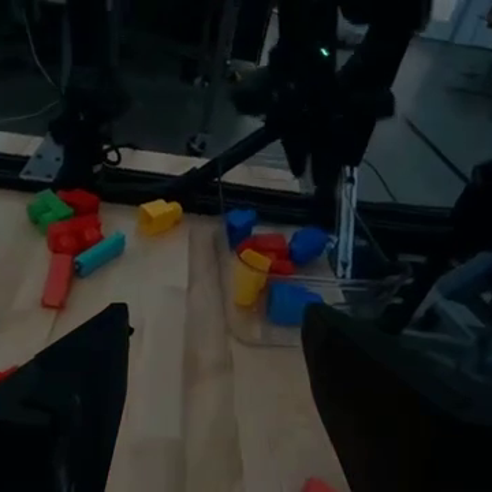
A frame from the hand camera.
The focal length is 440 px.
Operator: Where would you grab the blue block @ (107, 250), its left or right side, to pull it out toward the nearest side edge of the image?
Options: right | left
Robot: left
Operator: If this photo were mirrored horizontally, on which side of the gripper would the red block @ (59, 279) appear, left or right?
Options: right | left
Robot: right
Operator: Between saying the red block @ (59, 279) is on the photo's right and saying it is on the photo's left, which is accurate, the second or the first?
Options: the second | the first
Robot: the second
